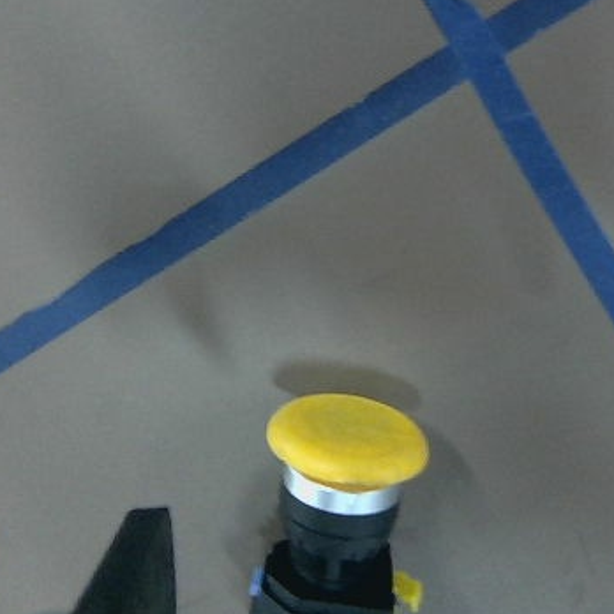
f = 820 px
Distance from the claw tips to the yellow button at 344,441 is estimated at 33 mm.
